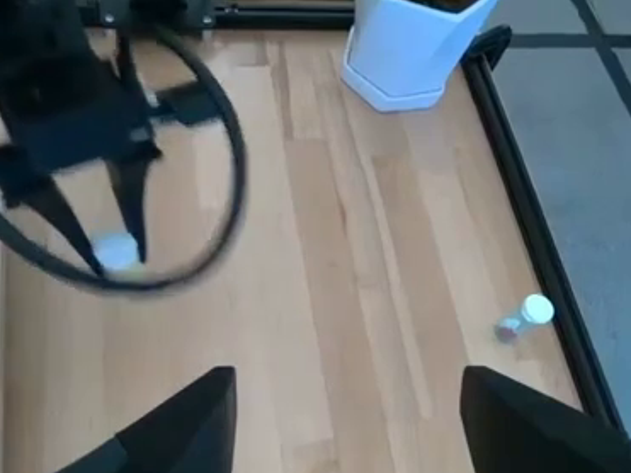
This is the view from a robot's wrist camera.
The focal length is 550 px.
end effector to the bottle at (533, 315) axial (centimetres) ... 34.5
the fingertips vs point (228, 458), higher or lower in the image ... higher
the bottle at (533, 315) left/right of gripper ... right
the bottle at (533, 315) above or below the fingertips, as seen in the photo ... above
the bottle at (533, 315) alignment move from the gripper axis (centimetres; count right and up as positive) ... 20.1, -12.6
